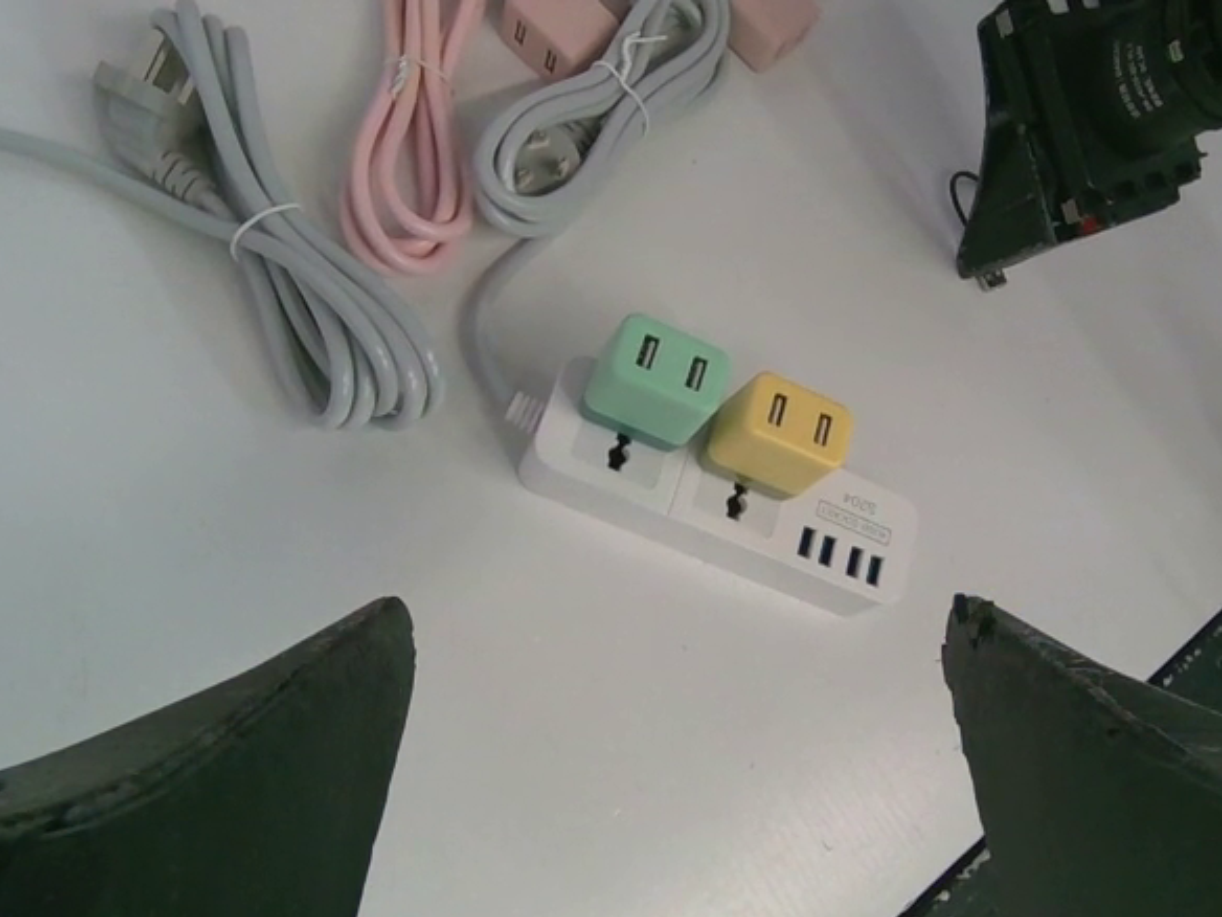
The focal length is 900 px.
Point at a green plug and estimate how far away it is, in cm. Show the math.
Location: (660, 377)
Edges: (600, 359), (714, 410)
Size in the image = sqrt((714 - 600)**2 + (410 - 359)**2) = 125 px
True size ~ 4.1 cm
Depth = focal length * true size / size in the image = 900 * 4.1 / 125 = 29.5 cm
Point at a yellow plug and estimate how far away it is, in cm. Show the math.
Location: (777, 440)
Edges: (722, 408), (841, 464)
Size in the image = sqrt((841 - 722)**2 + (464 - 408)**2) = 132 px
True size ~ 4.6 cm
Depth = focal length * true size / size in the image = 900 * 4.6 / 132 = 31.4 cm
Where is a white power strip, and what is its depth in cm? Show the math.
Location: (821, 545)
Edges: (542, 417), (907, 574)
Size in the image = sqrt((907 - 542)**2 + (574 - 417)**2) = 397 px
True size ~ 15.7 cm
Depth = focal length * true size / size in the image = 900 * 15.7 / 397 = 35.6 cm
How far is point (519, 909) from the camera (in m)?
0.308
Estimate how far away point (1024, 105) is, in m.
0.373
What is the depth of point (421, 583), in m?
0.326
